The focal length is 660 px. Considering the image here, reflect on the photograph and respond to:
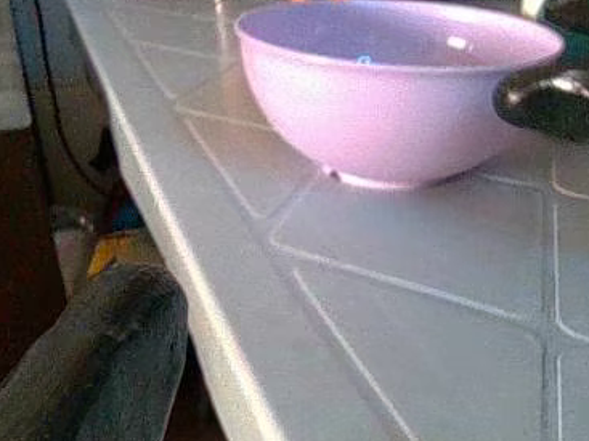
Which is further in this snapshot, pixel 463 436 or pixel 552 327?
pixel 552 327

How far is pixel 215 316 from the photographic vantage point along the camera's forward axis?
20.8cm

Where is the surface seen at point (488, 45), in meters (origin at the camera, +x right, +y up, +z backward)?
(0.096, 0.086, -0.319)

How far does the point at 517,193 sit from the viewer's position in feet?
0.92

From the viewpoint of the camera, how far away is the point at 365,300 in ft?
0.69

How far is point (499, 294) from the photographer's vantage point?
212 mm

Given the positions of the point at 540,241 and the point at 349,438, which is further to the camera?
the point at 540,241

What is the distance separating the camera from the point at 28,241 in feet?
1.45

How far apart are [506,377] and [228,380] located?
8.1 cm

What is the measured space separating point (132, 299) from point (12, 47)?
17.48 inches

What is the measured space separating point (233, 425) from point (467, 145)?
5.52 inches

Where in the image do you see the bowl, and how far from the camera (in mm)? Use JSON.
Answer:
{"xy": [394, 79], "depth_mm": 225}

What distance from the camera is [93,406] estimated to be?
0.220 feet

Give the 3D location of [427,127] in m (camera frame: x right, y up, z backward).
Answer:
(0.049, 0.034, -0.239)

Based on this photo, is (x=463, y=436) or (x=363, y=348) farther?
(x=363, y=348)

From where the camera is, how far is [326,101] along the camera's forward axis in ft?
0.80

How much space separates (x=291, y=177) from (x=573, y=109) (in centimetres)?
13.2

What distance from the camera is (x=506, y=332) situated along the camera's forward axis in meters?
0.19
